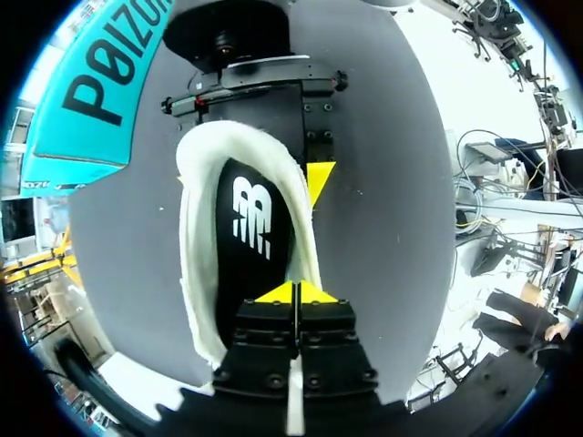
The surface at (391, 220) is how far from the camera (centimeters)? 18.0 centimeters
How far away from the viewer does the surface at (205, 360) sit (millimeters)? 199 millimeters
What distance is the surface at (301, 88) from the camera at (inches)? 4.4 inches
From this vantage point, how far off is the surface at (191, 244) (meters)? 0.100 meters
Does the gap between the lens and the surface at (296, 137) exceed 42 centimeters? no
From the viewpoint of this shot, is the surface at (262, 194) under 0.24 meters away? yes
